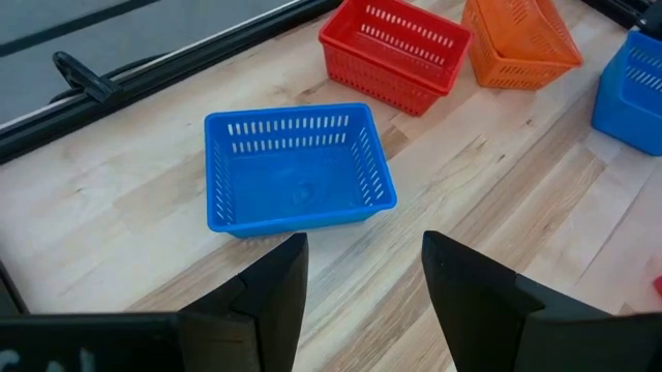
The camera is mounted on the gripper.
What translation, sideways and vertical only, points the jaws at the red basket at pixel [394, 45]?
[A] right: 7 cm, up: 8 cm
[B] left: 7 cm, down: 8 cm
[C] left: 7 cm, up: 8 cm
[D] right: 7 cm, down: 8 cm
Answer: [A] right: 7 cm, up: 8 cm
Current distance from fingertips to the orange basket at pixel [502, 72]?
[A] 151 cm
[B] 41 cm
[C] 21 cm
[D] 79 cm
Answer: [B] 41 cm
Which way is the blue basket at pixel [300, 177] from the fingertips, left or right, and how far?
[A] right: 5 cm
[B] left: 5 cm
Answer: [B] left: 5 cm
